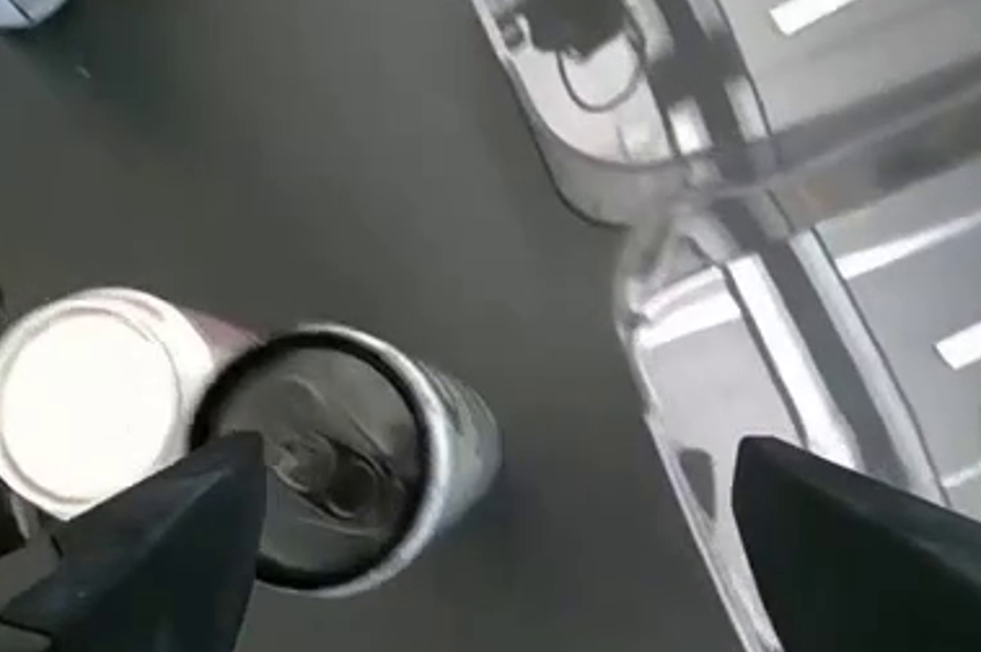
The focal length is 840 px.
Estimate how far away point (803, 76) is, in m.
0.323
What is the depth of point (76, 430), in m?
0.227
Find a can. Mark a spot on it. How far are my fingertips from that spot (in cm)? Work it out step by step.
Where the fingertips would meet: at (505, 456), depth ≈ 10.9 cm
Can: at (374, 425), depth ≈ 18.6 cm
Ahead = object depth - fingertip depth = 18.6 - 10.9 = 7.7 cm
Right of the fingertips ≈ -2.2 cm
Down from the fingertips ≈ 0.6 cm
Straight-line distance = sqrt(ahead^2 + right^2 + down^2) = sqrt(7.7^2 + (-2.2)^2 + 0.6^2) = 8.0 cm
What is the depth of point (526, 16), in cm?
34.6
